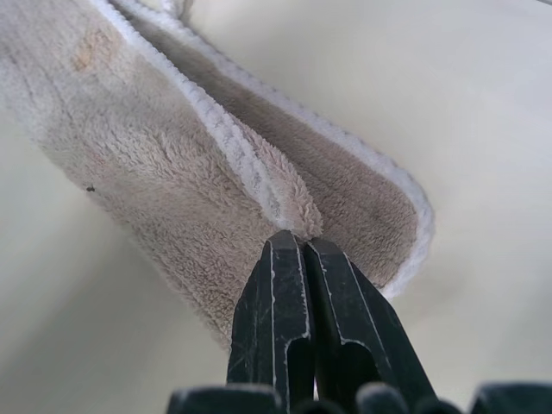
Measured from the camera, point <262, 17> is 19.3 cm away.
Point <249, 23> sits 19.2 cm from the camera.
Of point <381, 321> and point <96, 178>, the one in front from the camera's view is point <381, 321>.
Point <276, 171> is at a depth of 10.6 cm.
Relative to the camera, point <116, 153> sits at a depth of 14.1 cm.
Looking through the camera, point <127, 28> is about 16.0 cm away.
